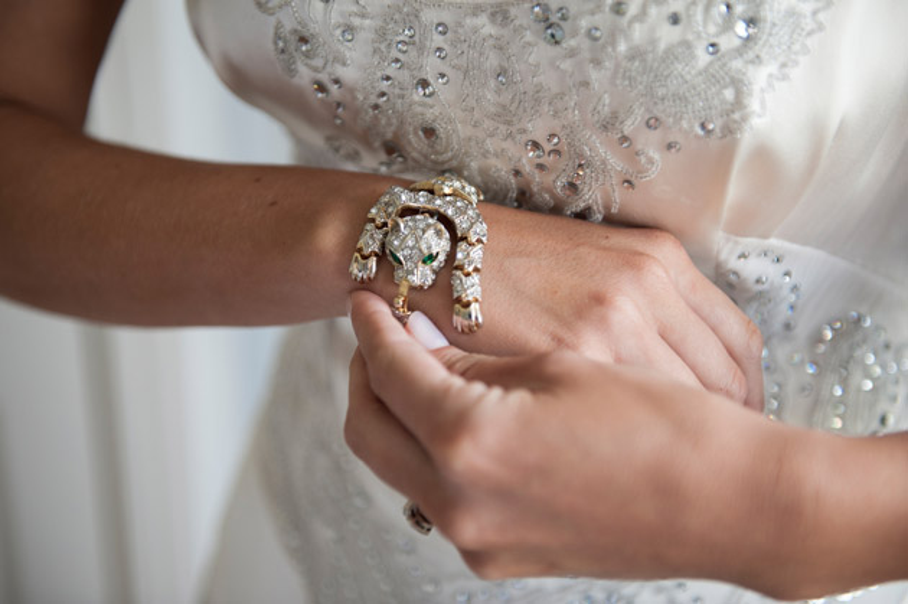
Looking at the picture, what's the actual width of the diamond bracelet? Give it in cm. Roughly is fine. Return JSON.
Answer: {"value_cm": 6}
Depth of the diamond bracelet from the viewer? Give it in cm. Roughly is fine. Return JSON.
Answer: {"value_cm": 37}
